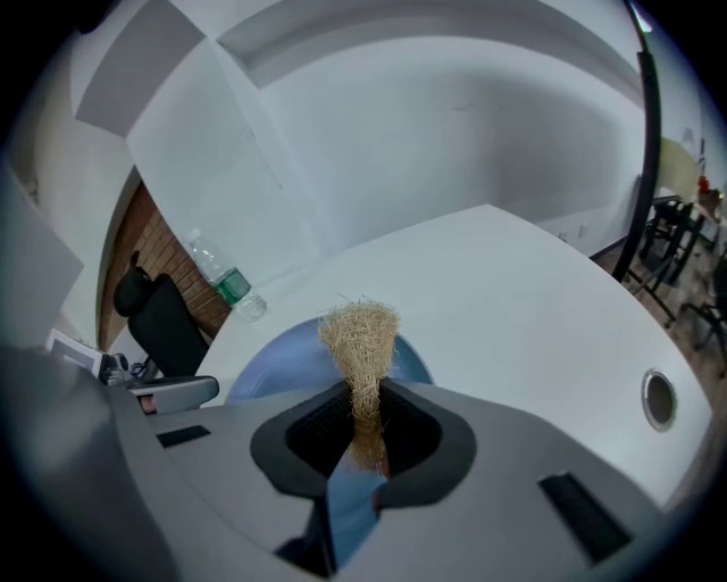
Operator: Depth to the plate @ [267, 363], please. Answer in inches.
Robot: The depth is 8.2 in.
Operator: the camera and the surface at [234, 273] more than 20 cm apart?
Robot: Yes
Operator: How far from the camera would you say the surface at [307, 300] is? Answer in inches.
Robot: It's roughly 13.2 in from the lens.
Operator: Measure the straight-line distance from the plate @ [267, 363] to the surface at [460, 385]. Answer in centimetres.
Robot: Somewhere around 23.5 cm.
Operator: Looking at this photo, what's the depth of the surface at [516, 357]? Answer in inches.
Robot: Around 5.0 in.
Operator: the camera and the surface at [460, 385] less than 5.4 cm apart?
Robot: No
